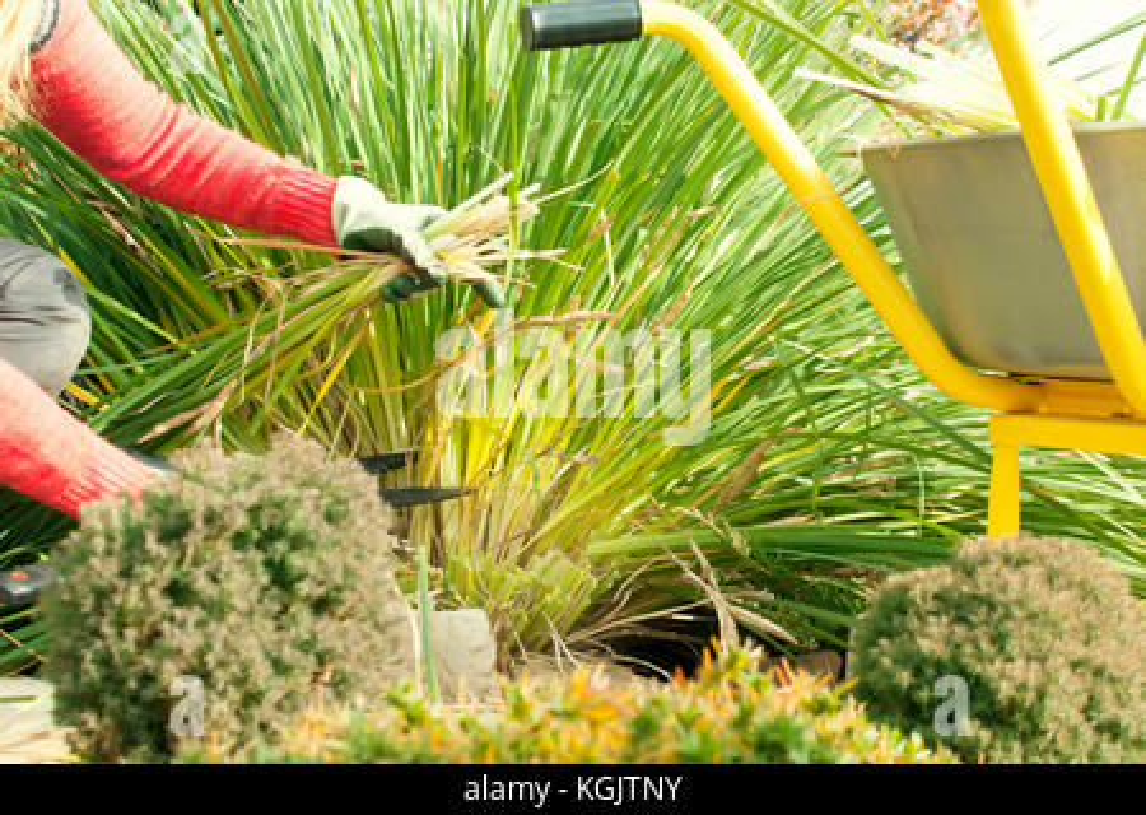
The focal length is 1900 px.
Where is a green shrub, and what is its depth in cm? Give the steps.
Position in the image: (620, 727)
Edges: (258, 757), (940, 752)
Size in pixels = √((940 - 258)² + (757 - 752)²) = 682 px
Real size ≈ 48.1 cm
Distance from the camera = focal length × real size / size in pixels = 1900 × 48.1 / 682 = 134.0 cm
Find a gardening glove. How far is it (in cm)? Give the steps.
Position in the image: (396, 238)
Edges: (337, 192), (502, 306)
Size in pixels = √((502 - 337)² + (306 - 192)²) = 201 px
Real size ≈ 18.7 cm
Distance from the camera = focal length × real size / size in pixels = 1900 × 18.7 / 201 = 176.8 cm
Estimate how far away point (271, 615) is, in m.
1.439
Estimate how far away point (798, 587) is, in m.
2.032
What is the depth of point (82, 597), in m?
1.420
